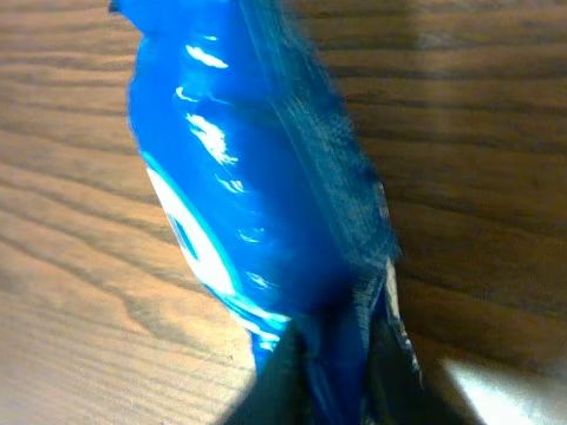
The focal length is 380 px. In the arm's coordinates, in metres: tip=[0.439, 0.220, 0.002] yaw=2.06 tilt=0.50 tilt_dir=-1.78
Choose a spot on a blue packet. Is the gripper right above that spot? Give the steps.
Blue packet: pixel (262, 175)
Where the gripper would land: (340, 335)
Error right in the picture ≈ -0.004 m
Error up in the picture ≈ 0.044 m
Picture right, in the arm's axes = (cos(yaw), sin(yaw)) = (cos(2.06), sin(2.06)) = (-0.470, 0.883)
Picture up, in the arm's axes = (-sin(yaw), cos(yaw)) = (-0.883, -0.470)
Move = error right * picture right + error up * picture up = -0.004 * (-0.470, 0.883) + 0.044 * (-0.883, -0.470) = (-0.037, -0.024) m
Goal = tip + move = (0.439, 0.220) + (-0.037, -0.024) = (0.402, 0.196) m
Distance to move = sqrt((-0.037)^2 + (-0.024)^2) = 0.044 m
Lined up (within 0.02 m)? 0.044 >= 0.02, so no
